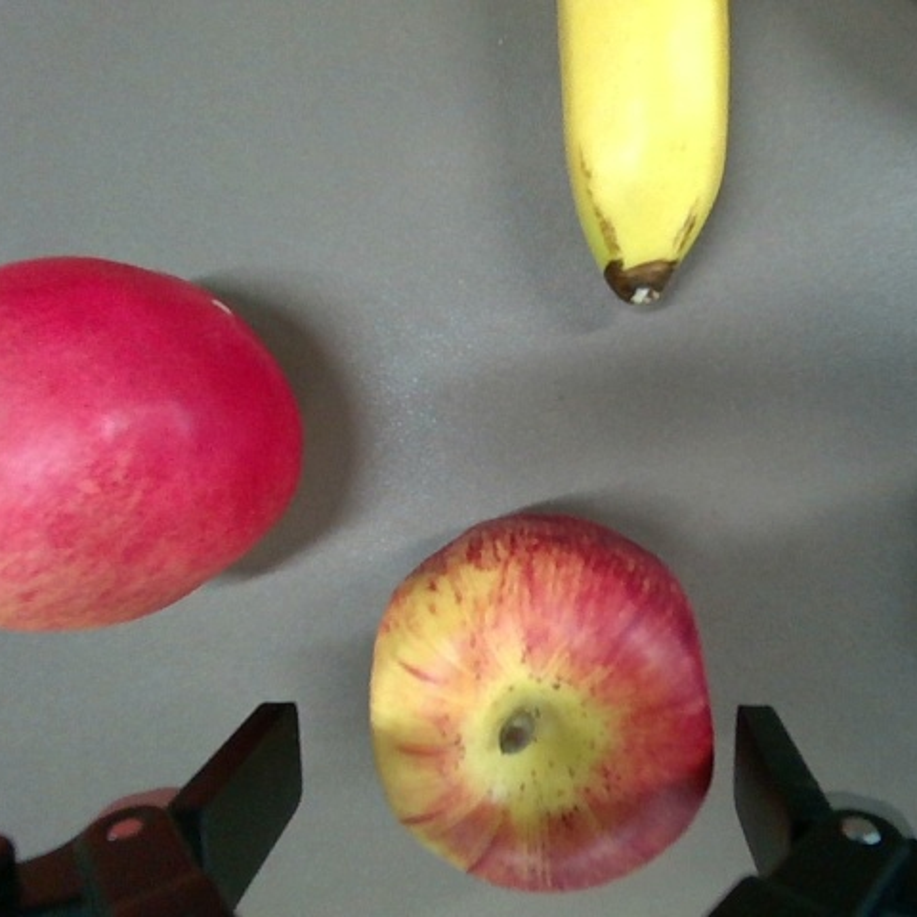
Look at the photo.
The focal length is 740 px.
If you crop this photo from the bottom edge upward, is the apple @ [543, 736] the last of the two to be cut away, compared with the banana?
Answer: no
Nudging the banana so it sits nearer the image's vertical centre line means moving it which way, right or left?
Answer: left
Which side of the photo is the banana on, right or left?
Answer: right
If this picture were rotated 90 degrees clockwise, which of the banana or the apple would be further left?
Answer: the apple
